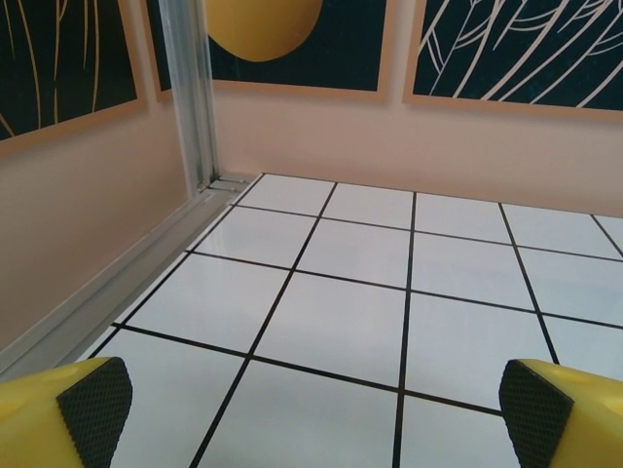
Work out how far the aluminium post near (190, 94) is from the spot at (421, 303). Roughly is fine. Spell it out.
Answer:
Three hundred seventy-six millimetres.
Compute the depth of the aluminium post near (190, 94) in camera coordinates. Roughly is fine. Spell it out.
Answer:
Four hundred eighty-one millimetres.
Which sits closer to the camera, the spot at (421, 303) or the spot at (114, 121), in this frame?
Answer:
The spot at (421, 303).
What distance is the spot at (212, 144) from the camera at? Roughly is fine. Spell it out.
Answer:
Five hundred thirty-six millimetres.
